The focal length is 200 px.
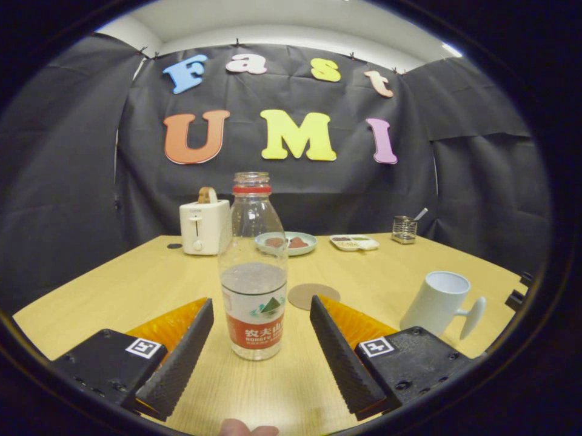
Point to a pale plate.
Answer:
[286, 244]

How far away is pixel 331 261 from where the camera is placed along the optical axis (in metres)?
0.502

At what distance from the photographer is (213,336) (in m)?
0.211

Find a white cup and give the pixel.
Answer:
(439, 303)

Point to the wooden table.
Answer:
(133, 284)

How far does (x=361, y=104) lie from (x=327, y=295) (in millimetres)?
1130

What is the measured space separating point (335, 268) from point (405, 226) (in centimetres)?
43.9

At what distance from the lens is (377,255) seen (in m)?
0.538

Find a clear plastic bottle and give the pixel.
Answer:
(253, 267)

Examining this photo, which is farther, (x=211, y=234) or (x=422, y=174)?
(x=422, y=174)

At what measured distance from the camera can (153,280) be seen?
1.121 ft

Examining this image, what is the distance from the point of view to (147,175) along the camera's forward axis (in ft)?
2.326

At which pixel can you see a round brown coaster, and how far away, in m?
(302, 295), 0.338 m

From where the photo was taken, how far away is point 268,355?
0.176 m

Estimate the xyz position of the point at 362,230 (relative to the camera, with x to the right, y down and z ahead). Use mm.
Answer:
(358, 66, 938)

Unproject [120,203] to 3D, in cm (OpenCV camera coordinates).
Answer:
(-80.3, -9.1, 68.9)

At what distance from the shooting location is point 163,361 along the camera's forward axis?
51 mm

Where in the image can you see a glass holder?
[404,230]

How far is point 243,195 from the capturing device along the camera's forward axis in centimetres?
15.6

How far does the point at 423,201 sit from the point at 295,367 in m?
1.198

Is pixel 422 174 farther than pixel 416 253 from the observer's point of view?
Yes

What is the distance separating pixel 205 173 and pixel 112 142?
551 mm

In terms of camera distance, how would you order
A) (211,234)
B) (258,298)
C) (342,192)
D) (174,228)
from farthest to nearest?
(342,192), (174,228), (211,234), (258,298)
